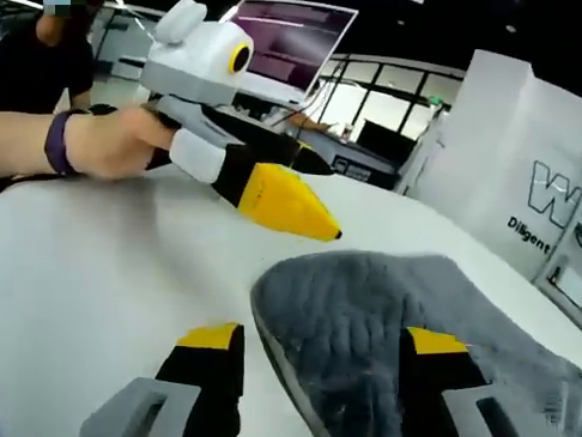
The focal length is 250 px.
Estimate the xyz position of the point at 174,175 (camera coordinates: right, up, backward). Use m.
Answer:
(-0.141, 0.051, -0.279)

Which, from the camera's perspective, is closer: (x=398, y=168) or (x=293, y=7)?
(x=293, y=7)

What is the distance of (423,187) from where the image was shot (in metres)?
2.445

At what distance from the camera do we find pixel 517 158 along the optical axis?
170.6cm

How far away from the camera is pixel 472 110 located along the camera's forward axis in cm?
196.3

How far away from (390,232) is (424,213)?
0.424 m

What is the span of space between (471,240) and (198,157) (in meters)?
0.885

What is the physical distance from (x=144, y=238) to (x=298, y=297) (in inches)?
4.78

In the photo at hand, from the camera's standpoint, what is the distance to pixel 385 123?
147.26 inches

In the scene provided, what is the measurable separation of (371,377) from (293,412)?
0.157ft

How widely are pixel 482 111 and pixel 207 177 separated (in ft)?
9.280

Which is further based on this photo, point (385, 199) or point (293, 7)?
point (385, 199)

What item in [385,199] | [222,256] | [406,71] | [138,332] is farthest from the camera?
[406,71]

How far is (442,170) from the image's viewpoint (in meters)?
2.264

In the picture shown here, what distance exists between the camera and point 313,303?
0.158 m

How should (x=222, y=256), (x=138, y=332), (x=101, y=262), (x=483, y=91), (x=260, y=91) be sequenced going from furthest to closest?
(x=483, y=91), (x=260, y=91), (x=222, y=256), (x=101, y=262), (x=138, y=332)

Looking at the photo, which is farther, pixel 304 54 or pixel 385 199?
pixel 385 199

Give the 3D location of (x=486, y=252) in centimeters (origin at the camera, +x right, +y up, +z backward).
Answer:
(65.8, -11.9, -66.7)

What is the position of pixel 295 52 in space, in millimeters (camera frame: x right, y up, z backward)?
(1, 354, -456)

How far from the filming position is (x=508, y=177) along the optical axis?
5.934ft

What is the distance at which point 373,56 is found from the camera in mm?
3927

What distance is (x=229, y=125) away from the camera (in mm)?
203

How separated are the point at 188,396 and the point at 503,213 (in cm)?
277.2
